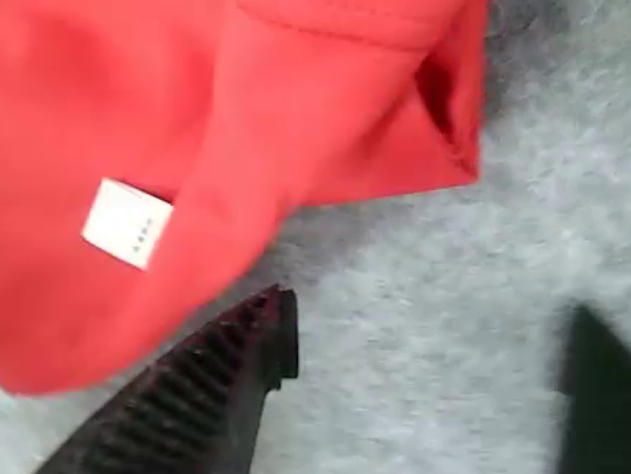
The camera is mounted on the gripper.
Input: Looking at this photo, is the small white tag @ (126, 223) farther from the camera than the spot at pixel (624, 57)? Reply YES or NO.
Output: YES
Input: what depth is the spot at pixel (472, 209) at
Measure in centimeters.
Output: Somewhere near 17.0 cm.
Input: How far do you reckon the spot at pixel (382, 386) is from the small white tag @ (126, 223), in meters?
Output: My estimate is 0.088 m.
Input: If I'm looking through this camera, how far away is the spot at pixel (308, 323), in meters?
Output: It's roughly 0.191 m from the lens.
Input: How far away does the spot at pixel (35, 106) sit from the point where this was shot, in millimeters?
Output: Depth: 177 mm.
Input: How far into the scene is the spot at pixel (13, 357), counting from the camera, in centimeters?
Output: The depth is 19.7 cm.
